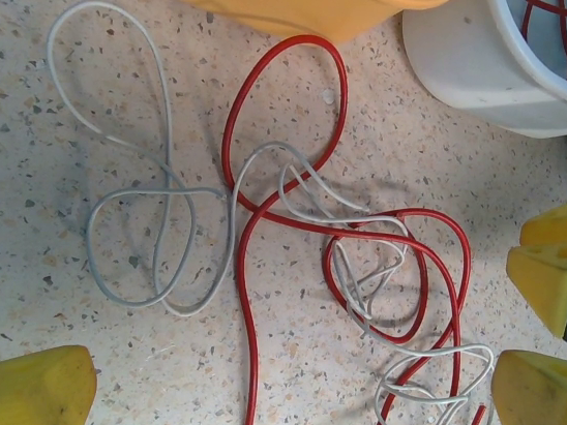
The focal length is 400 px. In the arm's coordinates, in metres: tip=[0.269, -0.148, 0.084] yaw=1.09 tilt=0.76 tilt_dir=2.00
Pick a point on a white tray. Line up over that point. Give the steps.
White tray: at (472, 73)
Where the gripper would land: (198, 327)
Error right in the picture ≈ 0.115 m
Error up in the picture ≈ 0.114 m
Picture right, in the arm's axes = (cos(yaw), sin(yaw)) = (cos(1.09), sin(1.09)) = (0.462, 0.887)
Picture up, in the arm's axes = (-sin(yaw), cos(yaw)) = (-0.887, 0.462)
Move = error right · picture right + error up · picture up = 0.115 · (0.462, 0.887) + 0.114 · (-0.887, 0.462) = (-0.048, 0.155) m
Target = tip + move = (0.269, -0.148) + (-0.048, 0.155) = (0.221, 0.007) m
Distance to move = √((-0.048)² + 0.155²) = 0.162 m
Already lined up (within 0.02 m)? 0.162 ≥ 0.02, so no
